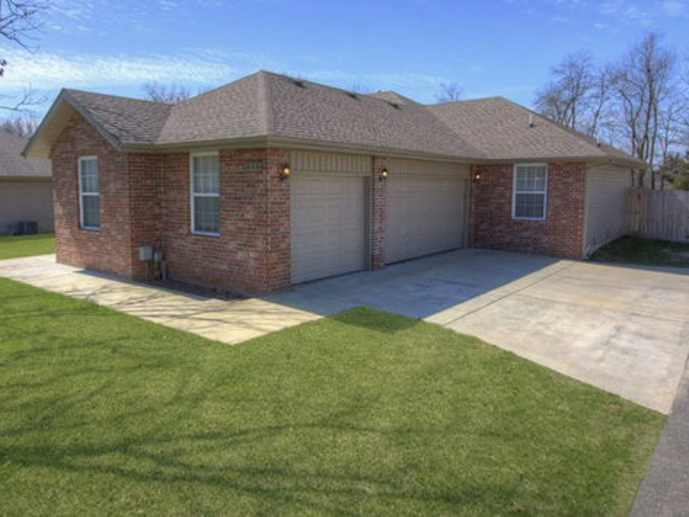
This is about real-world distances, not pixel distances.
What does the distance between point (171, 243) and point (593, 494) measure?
351 inches

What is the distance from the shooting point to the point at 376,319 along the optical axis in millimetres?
7836

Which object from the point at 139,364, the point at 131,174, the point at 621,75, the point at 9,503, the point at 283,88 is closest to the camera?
the point at 9,503

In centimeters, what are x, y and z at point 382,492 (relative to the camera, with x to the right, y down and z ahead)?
(24, 154, 363)

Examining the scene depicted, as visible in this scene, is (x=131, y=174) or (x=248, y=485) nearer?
(x=248, y=485)

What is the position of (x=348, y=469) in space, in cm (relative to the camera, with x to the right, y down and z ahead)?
(2, 149, 387)

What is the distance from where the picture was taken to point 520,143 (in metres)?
15.8

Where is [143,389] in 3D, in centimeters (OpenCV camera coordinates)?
(-192, 125, 506)

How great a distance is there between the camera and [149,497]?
3.40 meters

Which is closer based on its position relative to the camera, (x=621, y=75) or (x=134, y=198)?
(x=134, y=198)

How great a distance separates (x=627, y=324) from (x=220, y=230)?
21.8ft

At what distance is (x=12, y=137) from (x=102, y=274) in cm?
1697

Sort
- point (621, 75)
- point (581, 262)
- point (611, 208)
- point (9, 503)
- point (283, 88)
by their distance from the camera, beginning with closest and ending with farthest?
1. point (9, 503)
2. point (283, 88)
3. point (581, 262)
4. point (611, 208)
5. point (621, 75)

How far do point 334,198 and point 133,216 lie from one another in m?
3.96

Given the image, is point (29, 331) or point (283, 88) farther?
point (283, 88)

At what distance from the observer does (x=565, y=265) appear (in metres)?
13.7

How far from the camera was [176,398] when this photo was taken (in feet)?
16.0

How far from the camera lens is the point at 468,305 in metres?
9.00

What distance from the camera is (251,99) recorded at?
11.0 meters

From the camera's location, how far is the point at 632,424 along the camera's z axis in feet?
16.1

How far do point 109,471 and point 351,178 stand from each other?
8359 mm

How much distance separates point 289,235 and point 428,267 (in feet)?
13.6

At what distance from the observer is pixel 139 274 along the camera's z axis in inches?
422
